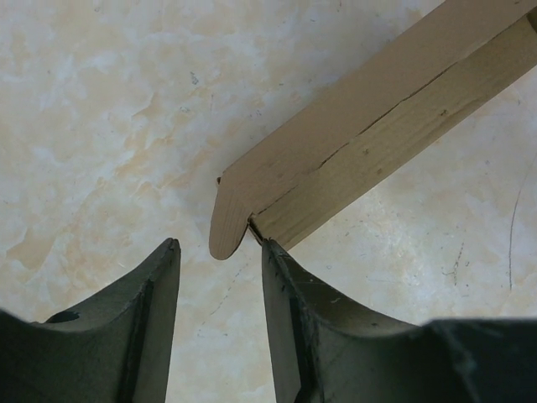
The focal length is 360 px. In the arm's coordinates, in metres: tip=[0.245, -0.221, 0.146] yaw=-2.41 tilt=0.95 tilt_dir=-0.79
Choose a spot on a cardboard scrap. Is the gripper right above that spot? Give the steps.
Cardboard scrap: at (471, 46)
Spot straight below the gripper: (233, 239)
Gap right in the picture ≈ 0.117 m
Gap up in the picture ≈ 0.093 m
Picture right, in the arm's axes = (cos(yaw), sin(yaw)) = (cos(-2.41), sin(-2.41)) = (-0.744, -0.668)
Picture up, in the arm's axes = (-sin(yaw), cos(yaw)) = (0.668, -0.744)
Move = gap right × picture right + gap up × picture up = 0.117 × (-0.744, -0.668) + 0.093 × (0.668, -0.744) = (-0.025, -0.147) m
New position = tip + move = (0.245, -0.221) + (-0.025, -0.147) = (0.220, -0.368) m
Distance to move = √((-0.025)² + (-0.147)²) = 0.149 m
Lined up (within 0.02 m)? 0.149 ≥ 0.02, so no
